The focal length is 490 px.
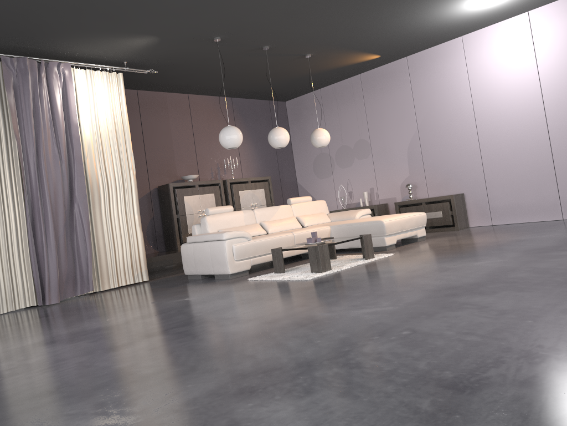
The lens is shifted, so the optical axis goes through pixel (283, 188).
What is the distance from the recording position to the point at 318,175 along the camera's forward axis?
10049 mm

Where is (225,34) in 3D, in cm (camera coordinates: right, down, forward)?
(-74, -196, 623)

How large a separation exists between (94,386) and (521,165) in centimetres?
674

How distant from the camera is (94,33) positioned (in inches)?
222

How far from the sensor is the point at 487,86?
295 inches

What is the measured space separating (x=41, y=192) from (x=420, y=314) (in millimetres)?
4645

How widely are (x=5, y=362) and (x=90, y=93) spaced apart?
13.6ft

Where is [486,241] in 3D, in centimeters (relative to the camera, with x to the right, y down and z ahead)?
(233, 61, 564)

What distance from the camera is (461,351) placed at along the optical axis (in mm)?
2012

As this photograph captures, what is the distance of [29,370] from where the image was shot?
107 inches

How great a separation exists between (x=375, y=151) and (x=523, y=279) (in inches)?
232

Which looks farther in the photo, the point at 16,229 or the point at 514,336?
the point at 16,229

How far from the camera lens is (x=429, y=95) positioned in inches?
322

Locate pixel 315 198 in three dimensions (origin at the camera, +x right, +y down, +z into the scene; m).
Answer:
(0.66, 0.20, 10.14)

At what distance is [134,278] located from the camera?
21.2ft

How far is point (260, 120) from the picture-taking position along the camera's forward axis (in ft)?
32.8

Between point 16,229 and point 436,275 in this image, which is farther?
point 16,229

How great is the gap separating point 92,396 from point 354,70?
25.2ft

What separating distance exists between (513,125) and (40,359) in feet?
22.3

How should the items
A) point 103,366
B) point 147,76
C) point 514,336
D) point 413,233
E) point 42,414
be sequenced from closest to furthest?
1. point 42,414
2. point 514,336
3. point 103,366
4. point 413,233
5. point 147,76

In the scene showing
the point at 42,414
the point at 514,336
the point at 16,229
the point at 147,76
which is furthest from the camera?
the point at 147,76

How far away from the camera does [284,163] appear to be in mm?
10299

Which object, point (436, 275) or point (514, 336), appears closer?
point (514, 336)
